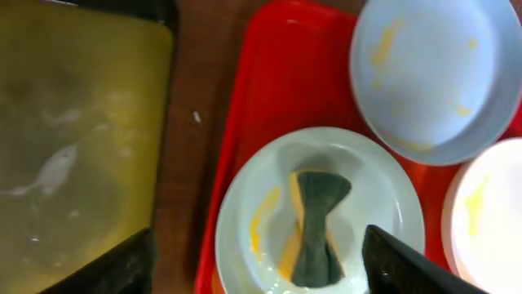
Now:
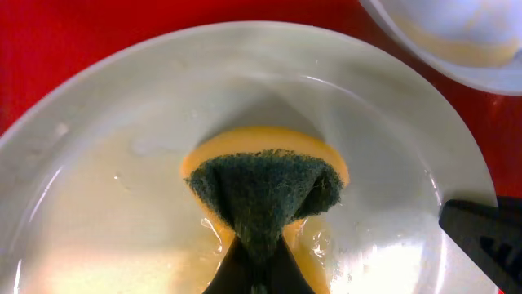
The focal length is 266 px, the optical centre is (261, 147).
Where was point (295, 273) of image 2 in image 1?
on the gripper
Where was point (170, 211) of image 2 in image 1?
[288, 195]
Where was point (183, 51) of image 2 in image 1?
[306, 135]
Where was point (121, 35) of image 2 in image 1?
[282, 127]
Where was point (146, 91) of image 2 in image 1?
[290, 147]
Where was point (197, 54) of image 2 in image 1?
[310, 137]
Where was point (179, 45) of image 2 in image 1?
[305, 133]
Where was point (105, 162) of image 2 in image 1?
[269, 172]
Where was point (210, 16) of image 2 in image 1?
[312, 124]
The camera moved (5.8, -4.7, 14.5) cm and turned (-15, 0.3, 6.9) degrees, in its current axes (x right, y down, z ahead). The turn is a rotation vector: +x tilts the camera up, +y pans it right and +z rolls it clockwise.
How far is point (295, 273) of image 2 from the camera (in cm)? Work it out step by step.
Same point in image 1: it moves with the camera, so can't triangulate
Estimated depth ≈ 6.3 cm
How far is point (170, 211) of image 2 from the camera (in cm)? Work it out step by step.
Same point in image 1: (288, 195)
Lens distortion: small
Without the rotation = (288, 195) rotated by (15, -0.3, -6.9) degrees = (288, 121)
Disparity in x = 288 - 170 = 118 px
Pixels from centre = 288 - 261 = 27 px
Depth = (focal length * move right - pixels from centre * move ahead) / disparity = (266 * 5.8 - 27 * 14.5) / 118 = (1542.8 - 391.5) / 118 = 1151.3 / 118 = 9.8 cm
